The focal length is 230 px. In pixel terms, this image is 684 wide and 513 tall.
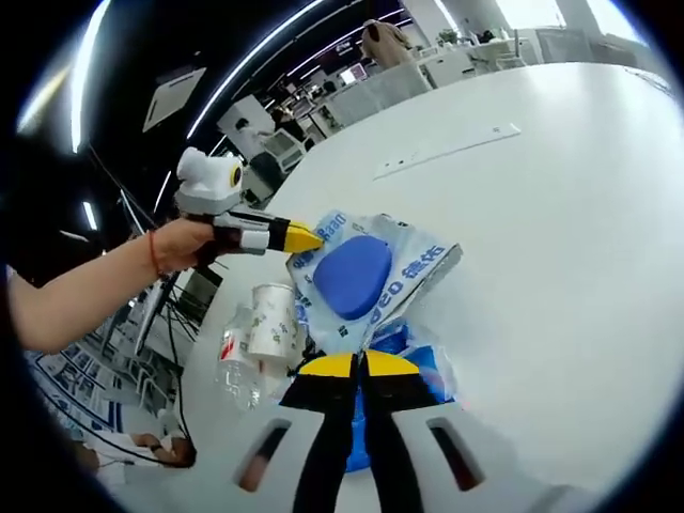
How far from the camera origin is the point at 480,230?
0.702 ft

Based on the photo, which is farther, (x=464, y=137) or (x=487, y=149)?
(x=464, y=137)

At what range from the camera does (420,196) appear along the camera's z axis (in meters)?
0.308

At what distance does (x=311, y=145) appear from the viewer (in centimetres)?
277.6

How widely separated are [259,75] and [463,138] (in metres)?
6.042

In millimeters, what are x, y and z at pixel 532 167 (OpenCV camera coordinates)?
(238, -109, 215)

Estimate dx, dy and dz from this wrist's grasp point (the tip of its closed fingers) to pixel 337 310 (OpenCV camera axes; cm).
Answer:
(-2.3, -1.0, 3.5)

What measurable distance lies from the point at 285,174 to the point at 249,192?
1518 millimetres

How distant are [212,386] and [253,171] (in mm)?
3899

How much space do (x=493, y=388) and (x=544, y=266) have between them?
113 millimetres

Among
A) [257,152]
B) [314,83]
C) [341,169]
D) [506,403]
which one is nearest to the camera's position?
[506,403]

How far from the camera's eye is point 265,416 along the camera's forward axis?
5.2cm

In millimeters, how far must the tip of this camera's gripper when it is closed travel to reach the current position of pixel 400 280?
43

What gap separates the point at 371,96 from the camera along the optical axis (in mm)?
889

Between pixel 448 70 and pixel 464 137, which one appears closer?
pixel 464 137

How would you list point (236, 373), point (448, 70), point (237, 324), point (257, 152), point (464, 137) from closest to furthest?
point (236, 373) < point (237, 324) < point (464, 137) < point (448, 70) < point (257, 152)

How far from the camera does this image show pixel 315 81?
3.948 metres

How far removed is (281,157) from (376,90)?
217.0cm

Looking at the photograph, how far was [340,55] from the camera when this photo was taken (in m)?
2.241

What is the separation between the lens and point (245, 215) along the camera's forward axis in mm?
253

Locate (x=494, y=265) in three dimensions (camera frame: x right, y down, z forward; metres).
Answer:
(0.131, 0.016, 0.180)

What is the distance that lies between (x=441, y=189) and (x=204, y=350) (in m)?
0.547

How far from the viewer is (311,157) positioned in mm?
871

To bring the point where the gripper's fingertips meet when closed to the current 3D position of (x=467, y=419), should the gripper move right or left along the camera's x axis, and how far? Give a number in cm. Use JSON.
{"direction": "right", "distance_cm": 2.2}

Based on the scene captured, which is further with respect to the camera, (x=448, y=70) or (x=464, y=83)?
(x=448, y=70)

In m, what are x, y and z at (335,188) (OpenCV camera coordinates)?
(-0.042, -0.136, 0.498)

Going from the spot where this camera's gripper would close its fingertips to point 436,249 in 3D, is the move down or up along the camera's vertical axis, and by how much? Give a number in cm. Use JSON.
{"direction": "up", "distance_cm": 5.5}
